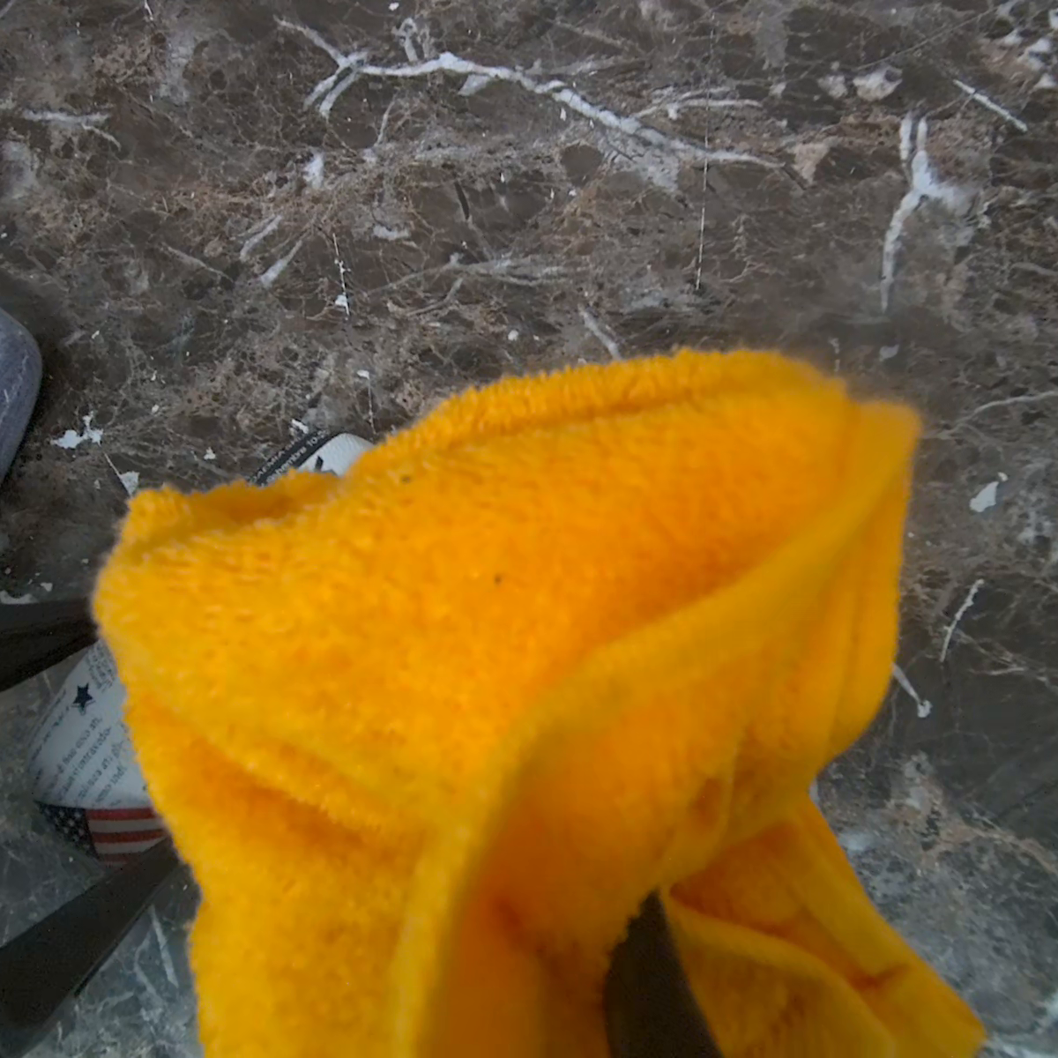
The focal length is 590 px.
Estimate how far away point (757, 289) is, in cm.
21.5
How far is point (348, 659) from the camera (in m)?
0.068
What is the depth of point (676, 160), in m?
0.227
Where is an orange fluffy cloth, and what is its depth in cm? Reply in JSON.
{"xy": [502, 674], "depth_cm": 6.6}
